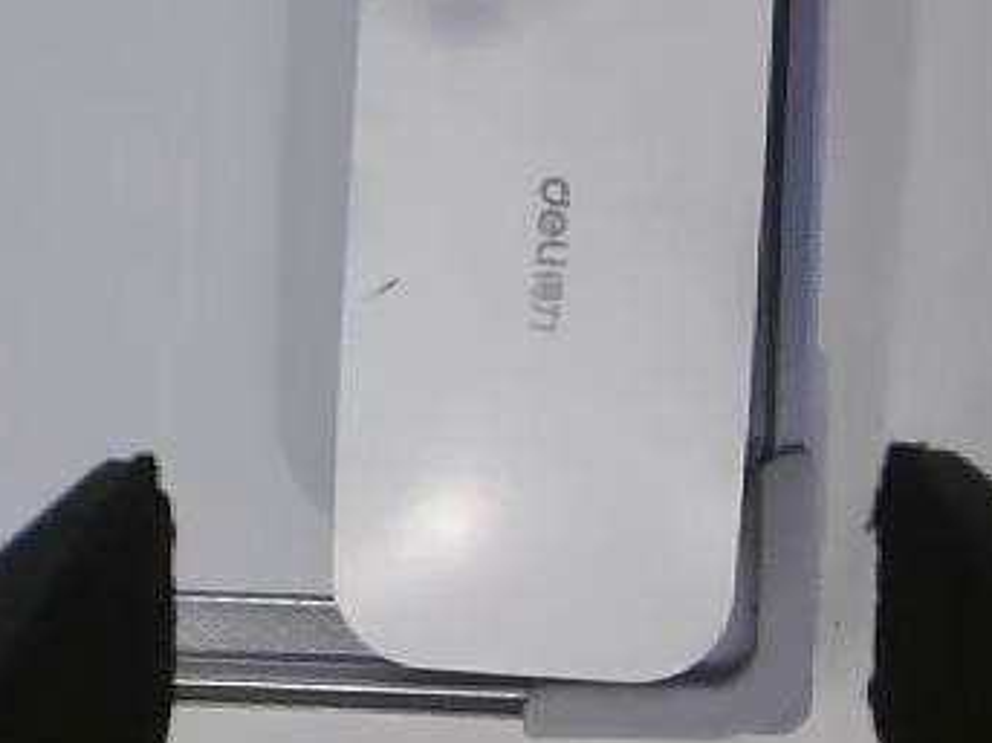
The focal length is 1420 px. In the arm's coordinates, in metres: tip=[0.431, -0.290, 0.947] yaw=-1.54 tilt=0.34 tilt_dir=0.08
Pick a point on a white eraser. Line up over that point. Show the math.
White eraser: at (550, 244)
Where the gripper would land: (516, 366)
Error right in the image ≈ 0.006 m
Error up in the image ≈ 0.018 m
Image right, in the arm's axes = (cos(yaw), sin(yaw)) = (cos(-1.54), sin(-1.54)) = (0.031, -1.000)
Image up, in the arm's axes = (-sin(yaw), cos(yaw)) = (1.000, 0.031)
Move = error right × image right + error up × image up = 0.006 × (0.031, -1.000) + 0.018 × (1.000, 0.031) = (0.018, -0.005) m
Goal = tip + move = (0.431, -0.290) + (0.018, -0.005) = (0.449, -0.295) m
Distance to move = √(0.018² + (-0.005)²) = 0.019 m
Lined up before the move (within 0.02 m)? 0.019 < 0.02, so yes
